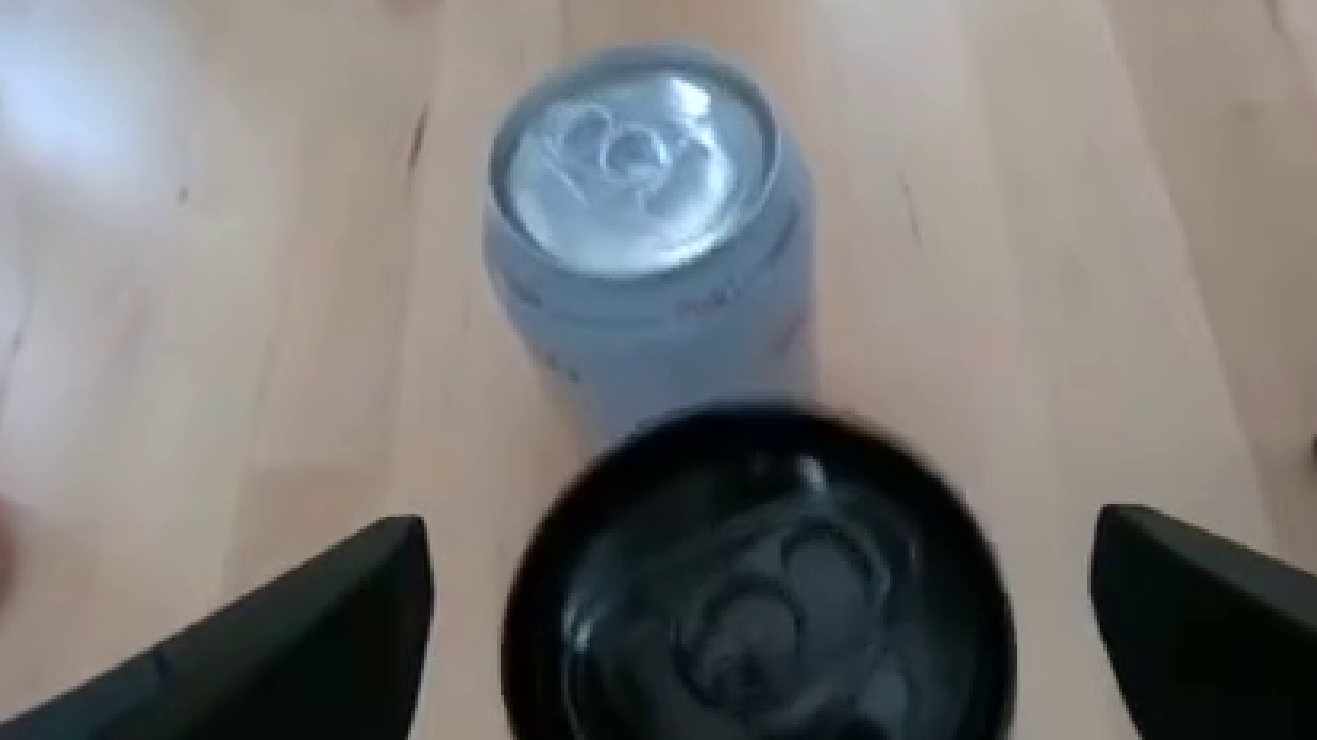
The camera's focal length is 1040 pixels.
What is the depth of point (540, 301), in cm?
18.7
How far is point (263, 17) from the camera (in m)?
0.413
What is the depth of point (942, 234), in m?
0.310
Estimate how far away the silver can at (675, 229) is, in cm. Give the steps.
Actual span ≈ 6.0 cm
Opposite edges: (493, 276), (812, 195)
Span in the image = √((812 - 493)² + (276 - 195)²) = 329 px
Distance = focal length · actual span / span in the image = 1040 · 6.0 / 329 = 19.0 cm
